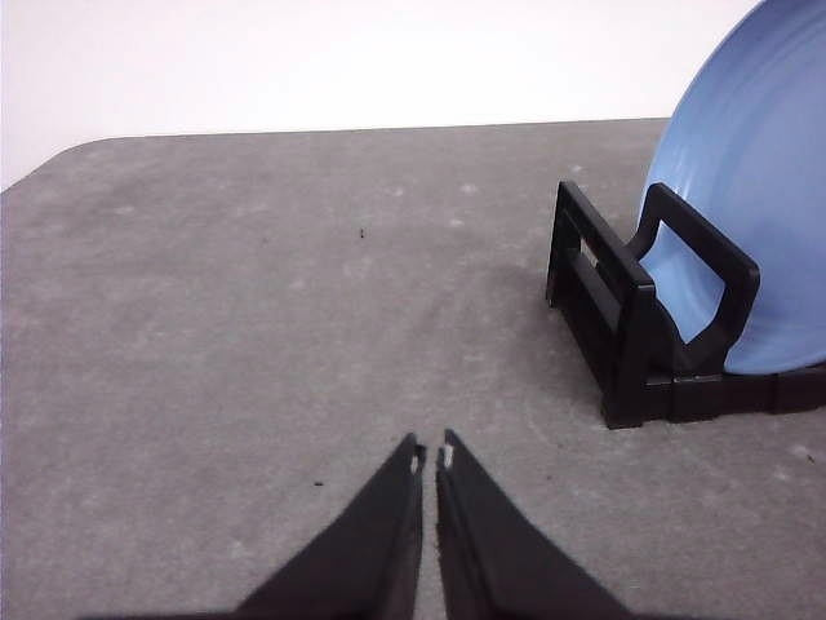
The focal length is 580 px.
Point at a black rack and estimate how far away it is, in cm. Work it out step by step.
Location: (652, 375)
Edges: (672, 191), (694, 420)
Size in pixels = √((694 - 672)² + (420 - 191)²) = 230 px
True size ≈ 12.2 cm
Depth = focal length · true size / size in pixels = 580 · 12.2 / 230 = 30.8 cm
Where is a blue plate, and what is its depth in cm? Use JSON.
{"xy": [741, 151], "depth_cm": 33.4}
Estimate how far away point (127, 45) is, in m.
0.645
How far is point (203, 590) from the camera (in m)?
0.219
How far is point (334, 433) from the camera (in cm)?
28.4
